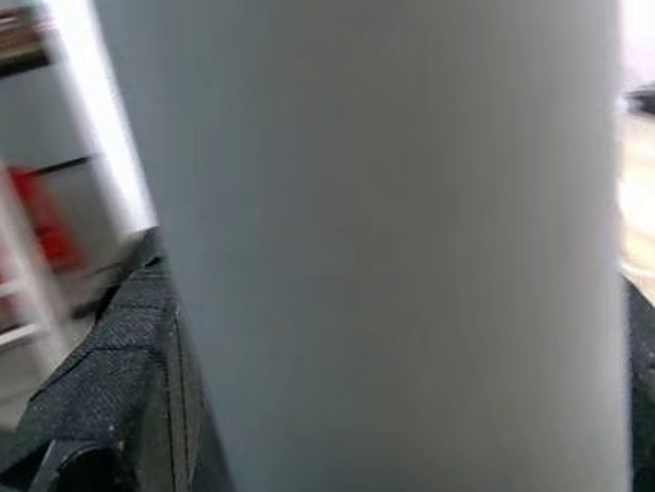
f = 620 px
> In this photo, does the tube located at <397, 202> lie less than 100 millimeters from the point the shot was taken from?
Yep.
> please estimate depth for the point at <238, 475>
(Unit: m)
Approximately 0.067 meters.
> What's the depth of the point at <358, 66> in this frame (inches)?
Approximately 1.9 inches.
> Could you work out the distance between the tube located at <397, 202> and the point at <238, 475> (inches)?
Approximately 1.4 inches.
